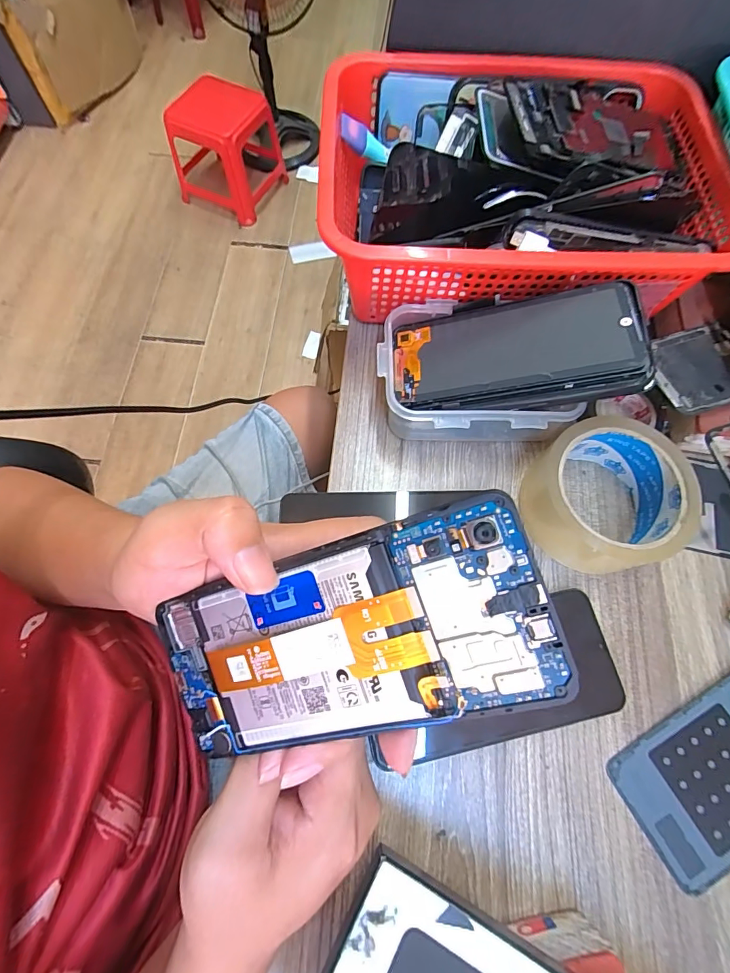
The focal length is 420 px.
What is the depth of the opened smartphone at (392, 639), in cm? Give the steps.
Edge pixels: (186, 709), (548, 593)
Real size across the view ≈ 14.8 cm
Size in pixels = √((548 - 186)² + (709 - 593)²) = 380 px
Depth = focal length · real size / size in pixels = 420 · 14.8 / 380 = 16.4 cm
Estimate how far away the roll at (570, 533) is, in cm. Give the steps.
Edge pixels: (517, 497), (702, 498)
Real size across the view ≈ 12.7 cm
Size in pixels = √((702 - 517)² + (498 - 497)²) = 185 px
Depth = focal length · real size / size in pixels = 420 · 12.7 / 185 = 28.8 cm
